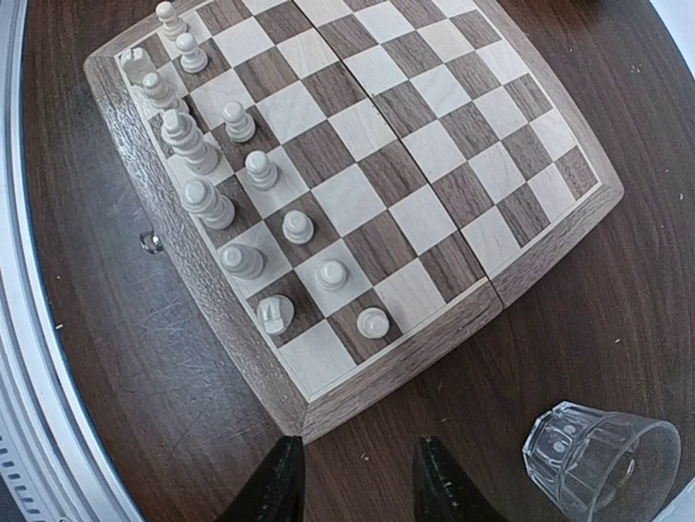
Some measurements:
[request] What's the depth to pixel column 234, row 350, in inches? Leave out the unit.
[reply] 7.2
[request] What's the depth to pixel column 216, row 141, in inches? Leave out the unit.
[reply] 7.5
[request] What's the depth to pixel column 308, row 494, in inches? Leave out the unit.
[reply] 8.0
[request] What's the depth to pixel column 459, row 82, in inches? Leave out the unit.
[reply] 8.2
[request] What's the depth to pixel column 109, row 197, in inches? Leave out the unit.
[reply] 7.9
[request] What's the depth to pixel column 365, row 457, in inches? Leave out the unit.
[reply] 8.3
